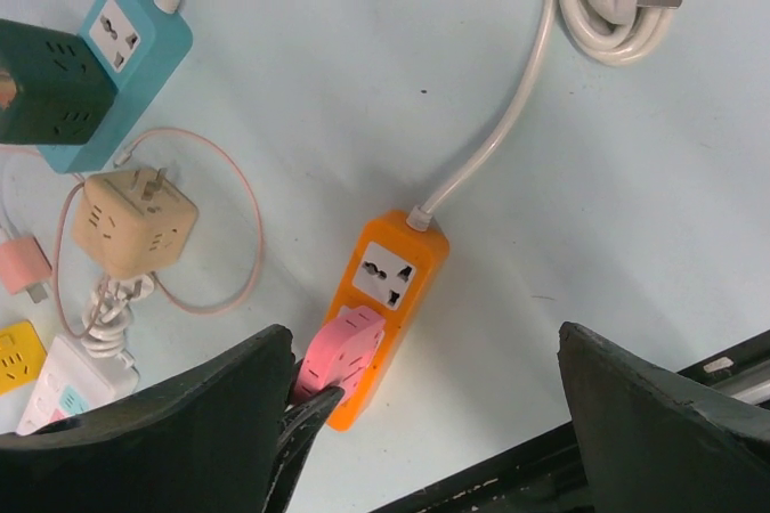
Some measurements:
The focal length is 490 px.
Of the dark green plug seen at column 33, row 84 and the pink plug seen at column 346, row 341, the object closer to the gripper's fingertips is the pink plug.
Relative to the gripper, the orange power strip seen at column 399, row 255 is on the left.
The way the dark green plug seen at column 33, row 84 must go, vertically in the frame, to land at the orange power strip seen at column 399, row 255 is down.
